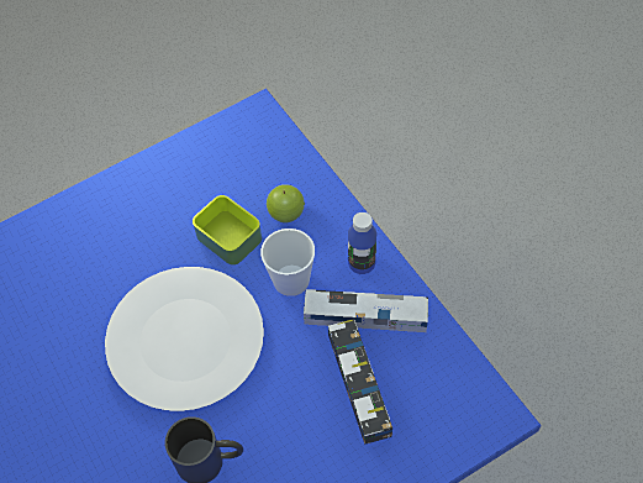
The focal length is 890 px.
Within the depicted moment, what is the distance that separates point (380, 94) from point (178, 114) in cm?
57.9

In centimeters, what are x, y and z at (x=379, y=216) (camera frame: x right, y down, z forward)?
(15.0, -6.4, 231.9)

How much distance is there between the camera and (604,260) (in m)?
2.229

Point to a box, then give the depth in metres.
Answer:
(367, 310), 1.427 metres

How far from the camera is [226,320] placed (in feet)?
4.800

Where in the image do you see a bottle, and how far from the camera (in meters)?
[362, 243], 1.430 meters

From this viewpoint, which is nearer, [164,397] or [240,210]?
[164,397]

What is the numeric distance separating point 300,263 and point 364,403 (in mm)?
282

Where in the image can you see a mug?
(195, 446)

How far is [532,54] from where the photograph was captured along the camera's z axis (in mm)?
2600

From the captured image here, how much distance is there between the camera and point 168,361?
1426 mm

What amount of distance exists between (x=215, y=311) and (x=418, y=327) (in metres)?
0.335

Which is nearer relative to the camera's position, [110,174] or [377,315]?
[377,315]

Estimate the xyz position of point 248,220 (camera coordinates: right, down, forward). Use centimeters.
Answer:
(-12.7, -3.7, 154.4)

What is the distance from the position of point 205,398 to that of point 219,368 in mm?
58

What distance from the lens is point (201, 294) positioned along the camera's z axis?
148.8cm

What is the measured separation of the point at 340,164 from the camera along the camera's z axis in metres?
2.414

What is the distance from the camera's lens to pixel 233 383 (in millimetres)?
1389

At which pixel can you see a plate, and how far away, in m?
(184, 339), 1.447 m

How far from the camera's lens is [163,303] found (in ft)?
4.865

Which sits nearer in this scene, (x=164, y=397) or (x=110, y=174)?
(x=164, y=397)
